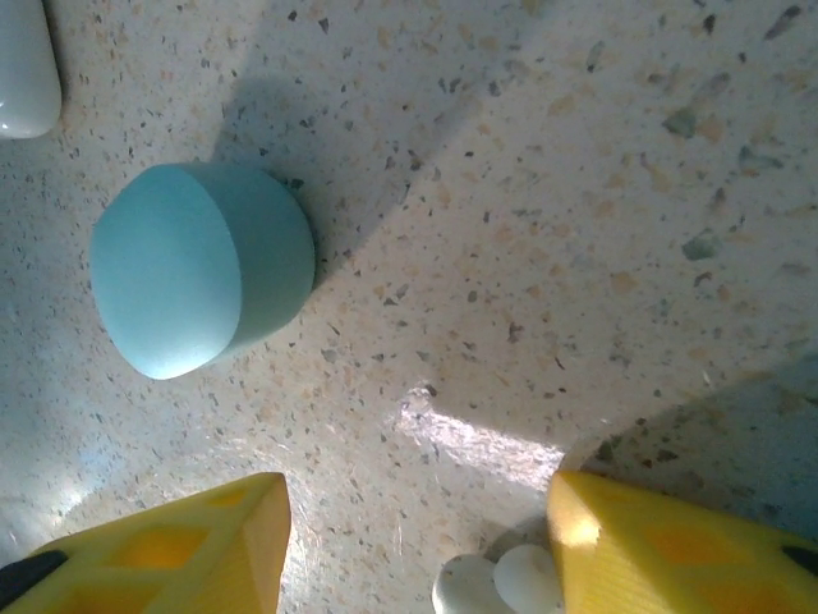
You're trying to reach the loose earbud at [487, 583]. Move left or right?
=> right
